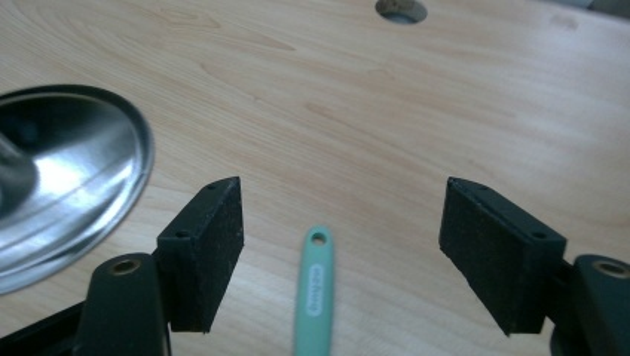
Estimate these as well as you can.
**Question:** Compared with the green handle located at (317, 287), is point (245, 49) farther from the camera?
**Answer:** yes

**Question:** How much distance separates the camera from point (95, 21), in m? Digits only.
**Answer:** 0.27

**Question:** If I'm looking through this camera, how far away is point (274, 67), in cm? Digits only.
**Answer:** 25

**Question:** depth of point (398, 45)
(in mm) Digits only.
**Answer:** 272

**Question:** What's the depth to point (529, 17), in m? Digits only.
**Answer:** 0.31

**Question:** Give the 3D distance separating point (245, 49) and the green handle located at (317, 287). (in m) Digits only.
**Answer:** 0.20

